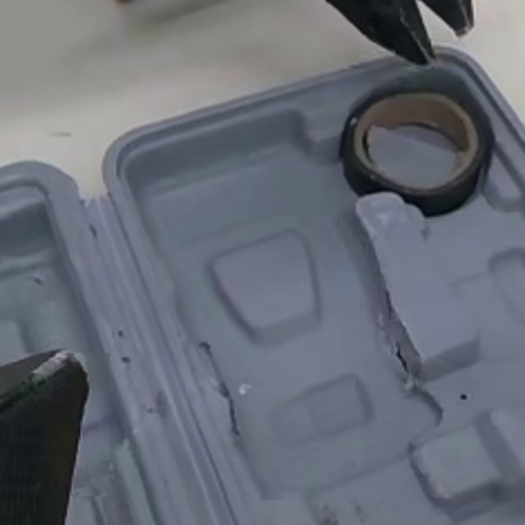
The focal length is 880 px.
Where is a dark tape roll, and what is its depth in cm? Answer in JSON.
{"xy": [436, 99], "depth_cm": 26.4}
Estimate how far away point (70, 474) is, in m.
0.10
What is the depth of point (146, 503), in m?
0.20
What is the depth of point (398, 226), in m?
0.24
